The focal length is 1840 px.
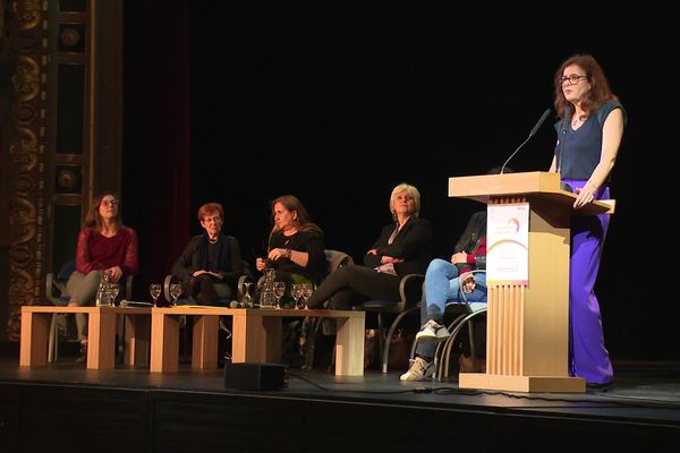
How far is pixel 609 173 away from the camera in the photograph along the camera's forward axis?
6.65 m

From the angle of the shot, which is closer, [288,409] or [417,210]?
[288,409]

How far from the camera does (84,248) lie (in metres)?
10.6

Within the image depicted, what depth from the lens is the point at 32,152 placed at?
39.9 feet

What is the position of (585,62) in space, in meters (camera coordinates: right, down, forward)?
(0.90, -0.60, 6.80)

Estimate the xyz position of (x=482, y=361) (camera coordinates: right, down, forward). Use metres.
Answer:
(0.68, 0.64, 8.75)

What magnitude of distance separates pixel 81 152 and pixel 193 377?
4.82 m

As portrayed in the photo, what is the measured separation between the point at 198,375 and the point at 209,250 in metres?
2.56

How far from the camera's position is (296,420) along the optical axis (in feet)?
19.2

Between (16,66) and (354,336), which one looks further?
(16,66)

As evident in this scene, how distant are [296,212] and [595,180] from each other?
12.4ft

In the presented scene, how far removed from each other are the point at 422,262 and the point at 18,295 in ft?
11.8

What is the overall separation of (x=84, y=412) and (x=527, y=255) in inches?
65.9

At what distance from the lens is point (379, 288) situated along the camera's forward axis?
365 inches

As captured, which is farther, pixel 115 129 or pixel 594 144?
pixel 115 129

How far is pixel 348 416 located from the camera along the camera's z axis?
5686 mm

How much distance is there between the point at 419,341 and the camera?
7.82 meters

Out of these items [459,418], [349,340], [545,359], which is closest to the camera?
[459,418]

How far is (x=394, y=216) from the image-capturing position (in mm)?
9813

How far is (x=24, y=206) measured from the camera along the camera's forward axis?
12130mm

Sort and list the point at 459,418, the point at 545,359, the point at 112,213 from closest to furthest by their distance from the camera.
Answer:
the point at 459,418 < the point at 545,359 < the point at 112,213

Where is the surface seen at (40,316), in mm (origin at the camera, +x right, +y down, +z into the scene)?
(-1530, 460, 9411)

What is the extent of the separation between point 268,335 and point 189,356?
3478mm
